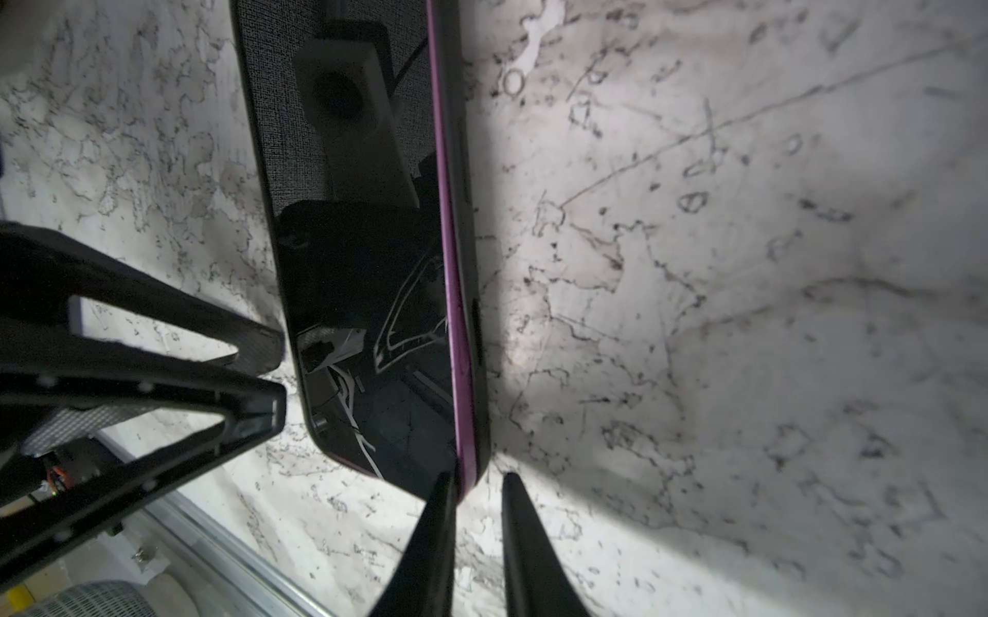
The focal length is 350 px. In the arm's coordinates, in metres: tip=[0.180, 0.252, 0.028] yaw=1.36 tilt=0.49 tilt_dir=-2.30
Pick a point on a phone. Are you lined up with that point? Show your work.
Phone: at (413, 356)
Going straight down, the gripper lands at: (493, 464)
Gap right in the picture ~ -0.024 m
Gap up in the picture ~ 0.031 m
Picture right, in the arm's axes = (cos(yaw), sin(yaw)) = (cos(1.36), sin(1.36)) = (0.209, 0.978)
Picture up, in the arm's axes = (-sin(yaw), cos(yaw)) = (-0.978, 0.209)
Move = gap right * picture right + gap up * picture up = -0.024 * (0.209, 0.978) + 0.031 * (-0.978, 0.209) = (-0.035, -0.017) m
New position = tip + move = (0.180, 0.252) + (-0.035, -0.017) = (0.145, 0.235) m
Length of the move = sqrt((-0.035)**2 + (-0.017)**2) = 0.039 m
Lined up (within 0.02 m)? 0.039 >= 0.02, so no
